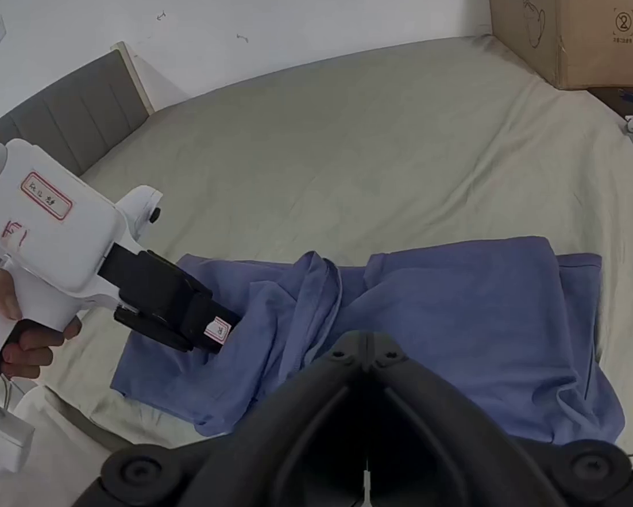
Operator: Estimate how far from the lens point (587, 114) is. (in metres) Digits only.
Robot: 0.372
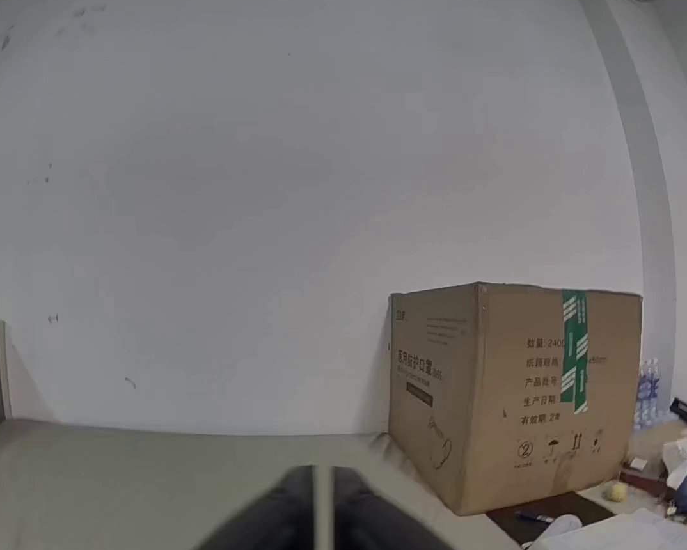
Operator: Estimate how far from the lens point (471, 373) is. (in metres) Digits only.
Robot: 0.684
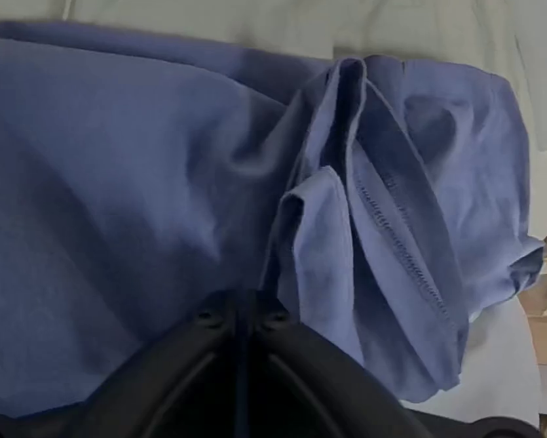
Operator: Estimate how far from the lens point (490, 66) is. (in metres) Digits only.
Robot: 0.304
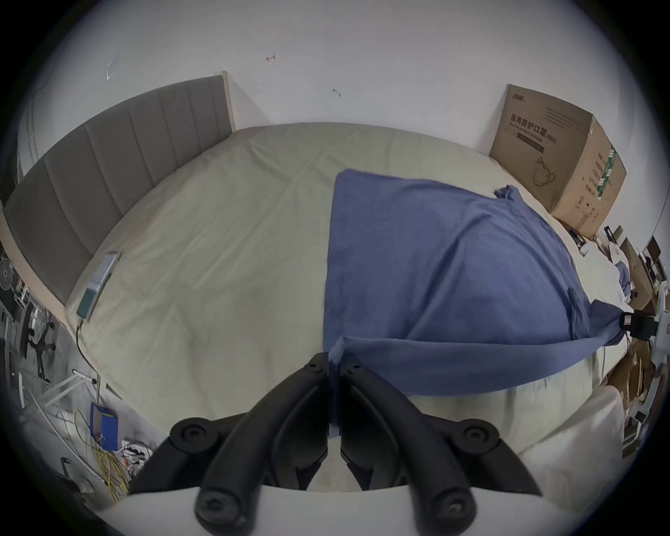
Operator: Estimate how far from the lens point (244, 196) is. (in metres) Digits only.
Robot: 0.355
